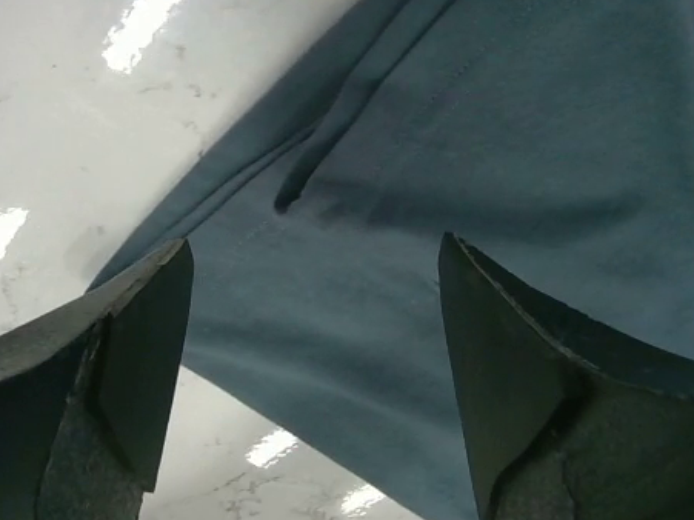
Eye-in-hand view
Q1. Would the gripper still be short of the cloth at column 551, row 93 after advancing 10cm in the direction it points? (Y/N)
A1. N

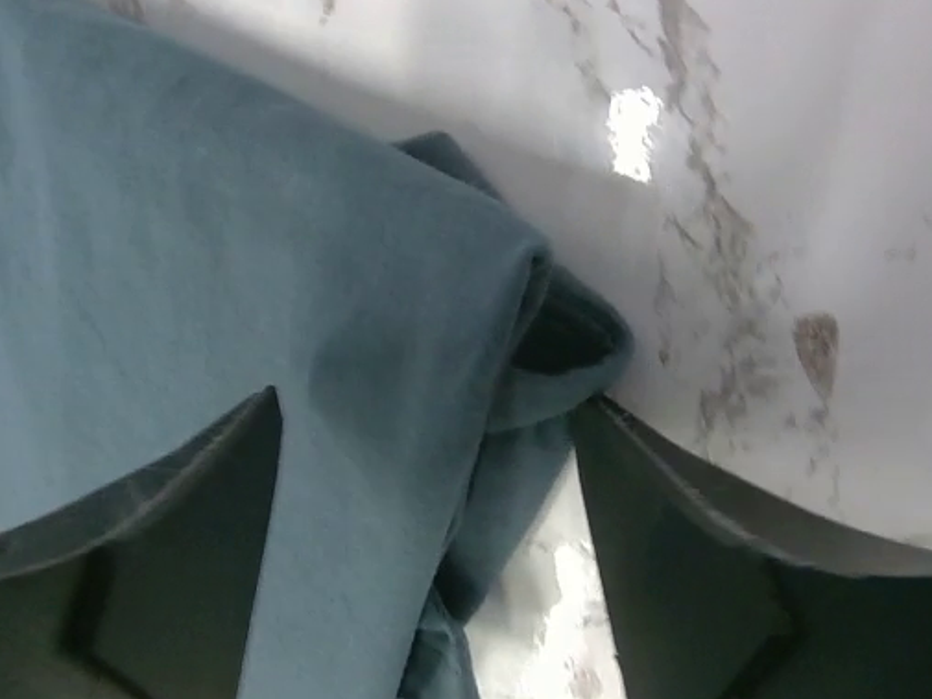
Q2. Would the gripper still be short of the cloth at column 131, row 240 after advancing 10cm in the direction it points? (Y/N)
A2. N

